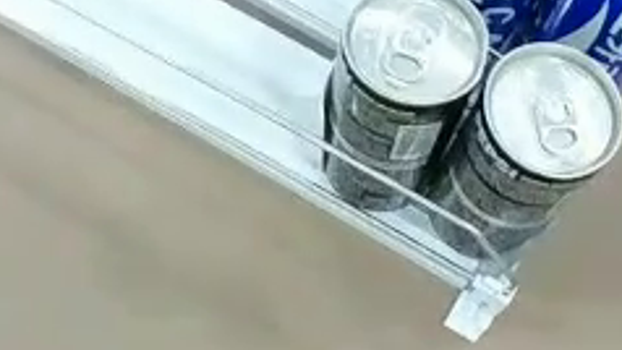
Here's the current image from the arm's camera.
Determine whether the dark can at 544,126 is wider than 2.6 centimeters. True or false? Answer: True.
